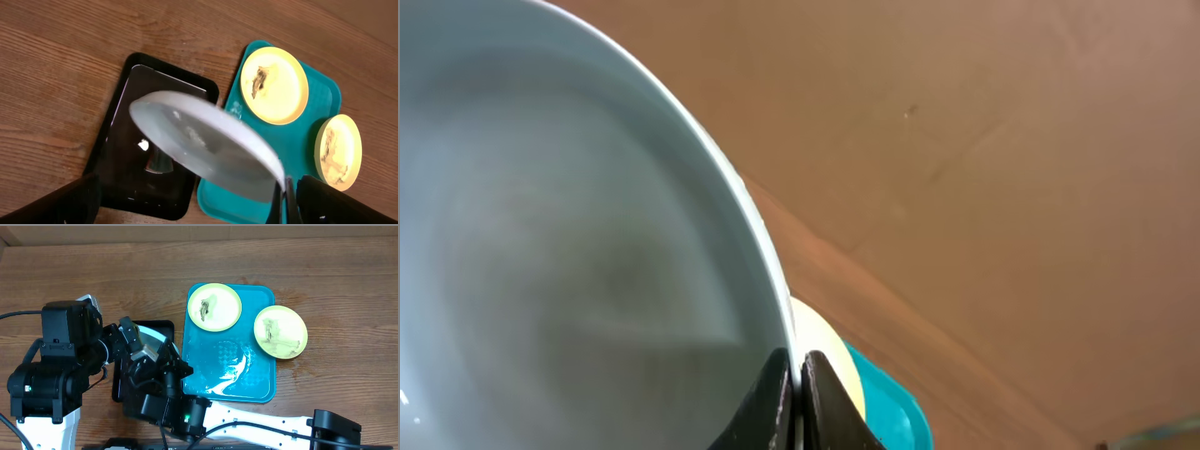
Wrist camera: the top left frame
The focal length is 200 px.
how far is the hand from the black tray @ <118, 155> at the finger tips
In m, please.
0.315
